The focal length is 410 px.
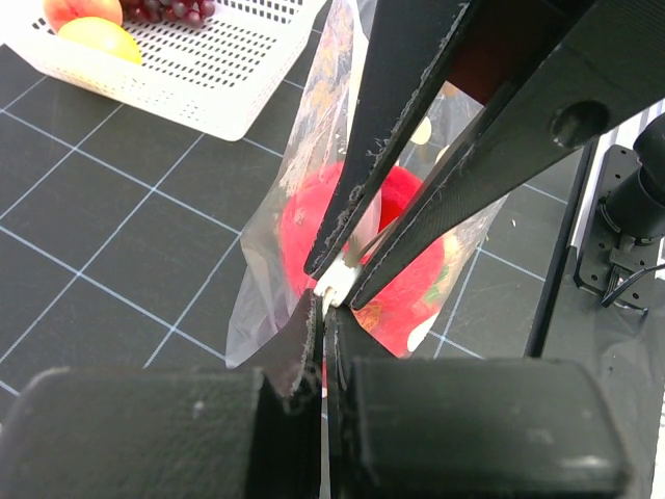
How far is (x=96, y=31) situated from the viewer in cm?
42.3

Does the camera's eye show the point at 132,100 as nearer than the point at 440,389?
No

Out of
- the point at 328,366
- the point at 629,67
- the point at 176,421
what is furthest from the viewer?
the point at 328,366

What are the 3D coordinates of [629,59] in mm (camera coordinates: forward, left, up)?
(64, -47, 30)

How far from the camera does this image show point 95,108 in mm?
466

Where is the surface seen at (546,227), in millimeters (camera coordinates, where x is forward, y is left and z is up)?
(429, -225, 26)

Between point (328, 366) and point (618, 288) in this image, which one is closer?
point (328, 366)

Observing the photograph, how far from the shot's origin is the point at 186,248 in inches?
15.48

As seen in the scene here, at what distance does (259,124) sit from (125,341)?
0.272 m

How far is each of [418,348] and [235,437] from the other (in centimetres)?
34.9

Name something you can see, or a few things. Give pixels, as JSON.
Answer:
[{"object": "food", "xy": [296, 224]}]

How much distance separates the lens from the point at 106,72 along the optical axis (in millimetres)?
388

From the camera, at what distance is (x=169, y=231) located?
0.401 meters

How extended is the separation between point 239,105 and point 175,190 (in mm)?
117

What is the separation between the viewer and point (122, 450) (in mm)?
30

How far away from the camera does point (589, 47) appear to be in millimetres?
65

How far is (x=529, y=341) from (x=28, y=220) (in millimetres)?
493

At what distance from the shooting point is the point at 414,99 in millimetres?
83
